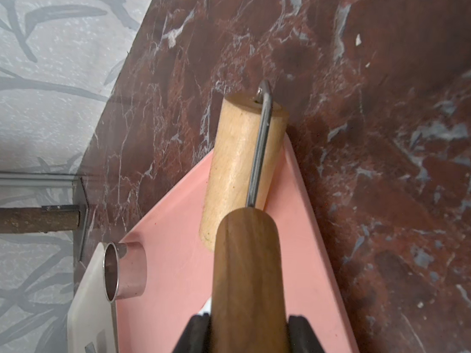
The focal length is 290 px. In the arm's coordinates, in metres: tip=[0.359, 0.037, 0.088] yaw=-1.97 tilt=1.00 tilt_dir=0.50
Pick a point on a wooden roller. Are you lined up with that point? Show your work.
Wooden roller: at (231, 163)
Going straight down, the gripper lands at: (373, 278)
Gap right in the picture ≈ -0.054 m
Gap up in the picture ≈ 0.056 m
Picture right, in the arm's axes = (cos(yaw), sin(yaw)) = (cos(-1.97), sin(-1.97)) = (-0.389, -0.921)
Picture up, in the arm's axes = (-sin(yaw), cos(yaw)) = (0.921, -0.389)
Move = gap right × picture right + gap up × picture up = -0.054 × (-0.389, -0.921) + 0.056 × (0.921, -0.389) = (0.073, 0.028) m
Goal = tip + move = (0.359, 0.037) + (0.073, 0.028) = (0.432, 0.065) m
Distance to move = √(0.073² + 0.028²) = 0.078 m
Lined up (within 0.02 m)? 0.078 ≥ 0.02, so no
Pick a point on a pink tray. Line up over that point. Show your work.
Pink tray: at (152, 316)
Going straight down, the gripper lands at: (373, 278)
Gap right in the picture ≈ -0.278 m
Gap up in the picture ≈ -0.102 m
Picture right, in the arm's axes = (cos(yaw), sin(yaw)) = (cos(-1.97), sin(-1.97)) = (-0.389, -0.921)
Picture up, in the arm's axes = (-sin(yaw), cos(yaw)) = (0.921, -0.389)
Move = gap right × picture right + gap up × picture up = -0.278 × (-0.389, -0.921) + (-0.102) × (0.921, -0.389) = (0.014, 0.296) m
Goal = tip + move = (0.359, 0.037) + (0.014, 0.296) = (0.373, 0.333) m
Distance to move = √(0.014² + 0.296²) = 0.296 m
Already lined up (within 0.02 m)? 0.296 ≥ 0.02, so no
